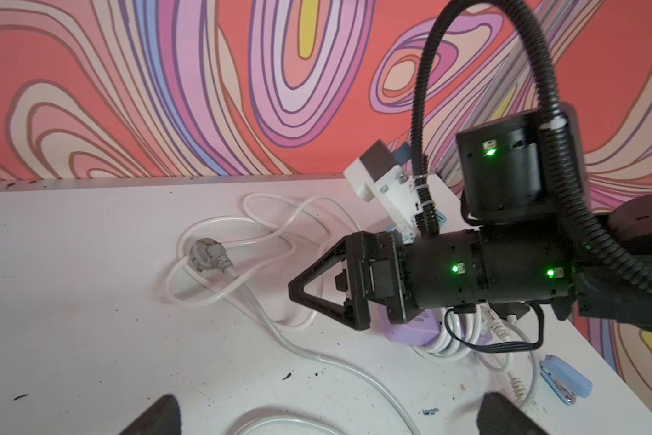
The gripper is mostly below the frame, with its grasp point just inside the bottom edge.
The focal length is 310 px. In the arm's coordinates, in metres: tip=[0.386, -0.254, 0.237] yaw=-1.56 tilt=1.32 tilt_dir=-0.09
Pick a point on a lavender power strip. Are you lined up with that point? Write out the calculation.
Lavender power strip: at (411, 334)
Spot straight below the gripper: below the picture
Gap right in the picture ≈ 0.163 m
Gap up in the picture ≈ 0.152 m
Picture right, in the arm's axes = (cos(yaw), sin(yaw)) = (cos(-1.56), sin(-1.56)) = (0.011, -1.000)
Picture up, in the arm's axes = (-sin(yaw), cos(yaw)) = (1.000, 0.011)
Move = gap right * picture right + gap up * picture up = 0.163 * (0.011, -1.000) + 0.152 * (1.000, 0.011) = (0.154, -0.161) m
Target = tip + move = (0.386, -0.254) + (0.154, -0.161) = (0.540, -0.415) m
Distance to move = sqrt(0.154^2 + (-0.161)^2) = 0.223 m
Lined up (within 0.02 m)? 0.223 >= 0.02, so no
